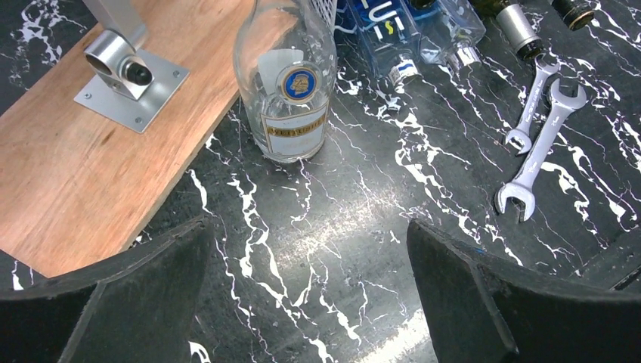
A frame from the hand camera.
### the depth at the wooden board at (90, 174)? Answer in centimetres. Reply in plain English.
35.4 cm from the camera.

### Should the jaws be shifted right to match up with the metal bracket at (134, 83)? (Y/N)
N.

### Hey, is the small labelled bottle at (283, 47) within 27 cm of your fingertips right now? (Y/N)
Y.

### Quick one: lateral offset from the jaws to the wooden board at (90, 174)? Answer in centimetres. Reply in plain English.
Maybe 24.3 cm left.

